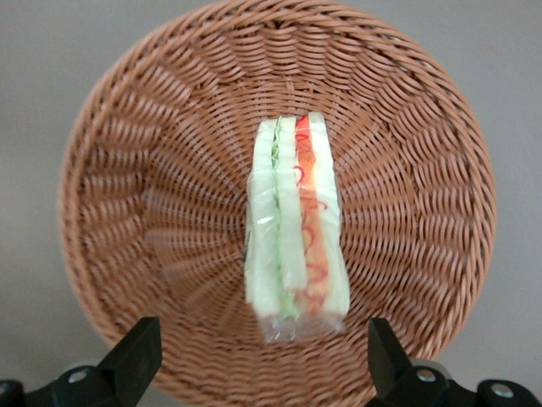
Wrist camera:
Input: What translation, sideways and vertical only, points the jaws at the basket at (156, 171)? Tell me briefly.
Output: Slide 9.3 cm to the left and 6.3 cm up.
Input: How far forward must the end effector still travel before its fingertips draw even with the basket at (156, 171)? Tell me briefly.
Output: 12.2 cm.
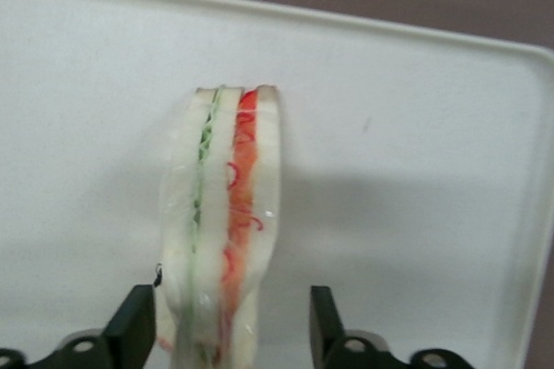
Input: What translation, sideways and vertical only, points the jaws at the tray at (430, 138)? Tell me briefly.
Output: Slide 10.6 cm to the right and 5.4 cm up.
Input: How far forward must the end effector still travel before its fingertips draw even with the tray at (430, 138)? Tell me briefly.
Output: 9.1 cm.
